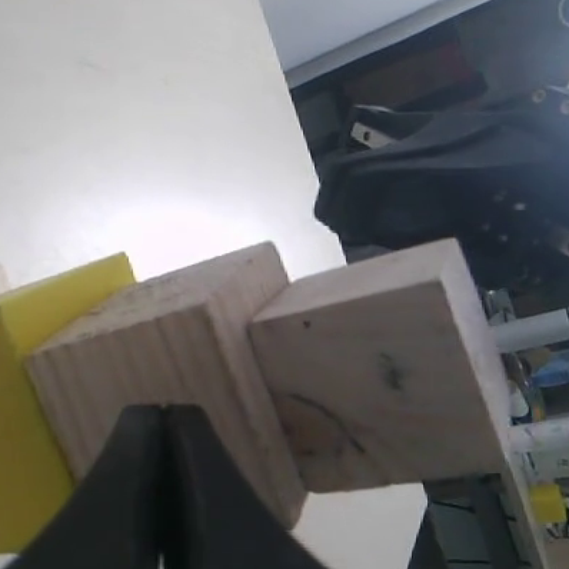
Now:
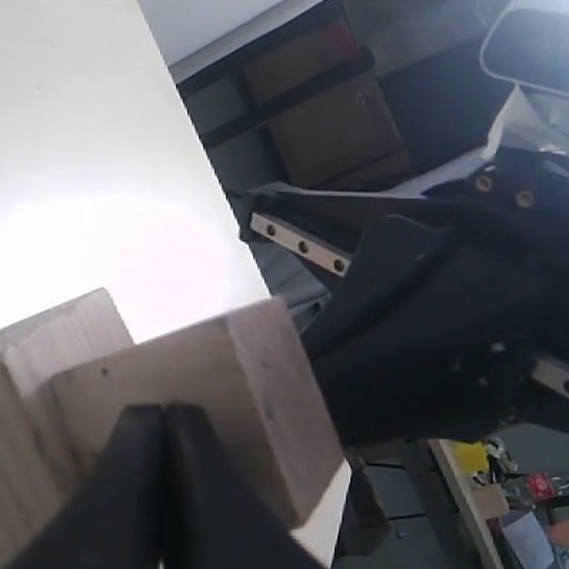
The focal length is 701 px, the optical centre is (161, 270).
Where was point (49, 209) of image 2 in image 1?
[165, 199]
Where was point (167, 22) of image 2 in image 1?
[286, 29]
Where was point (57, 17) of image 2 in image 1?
[188, 17]
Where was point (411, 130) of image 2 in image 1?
hidden
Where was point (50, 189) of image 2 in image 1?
[168, 180]
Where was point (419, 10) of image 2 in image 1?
[541, 39]
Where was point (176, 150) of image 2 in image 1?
[284, 157]
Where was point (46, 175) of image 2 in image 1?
[165, 166]
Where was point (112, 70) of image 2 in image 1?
[232, 72]
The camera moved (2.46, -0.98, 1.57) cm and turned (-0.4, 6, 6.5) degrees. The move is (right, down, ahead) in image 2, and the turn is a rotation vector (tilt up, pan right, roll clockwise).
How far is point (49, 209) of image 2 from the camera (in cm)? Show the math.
Match in image 1: (165, 199)
Lens distortion: small
Corrected for the turn = (165, 199) rotated by (0.4, -6, -6.5) degrees = (83, 198)
Shift in x = 83 - 49 = 34 px
Pixels from centre = 83 - 161 = -78 px
Depth = (focal length · move right - pixels from centre · move ahead) / shift = (701 · 2.46 - (-78) · 1.57) / 34 = (1724.46 - (-122.46)) / 34 = 1846.92 / 34 = 54.3 cm
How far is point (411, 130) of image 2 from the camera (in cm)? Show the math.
Match in image 1: hidden, so can't triangulate
Depth by eye ≈ 337.0 cm
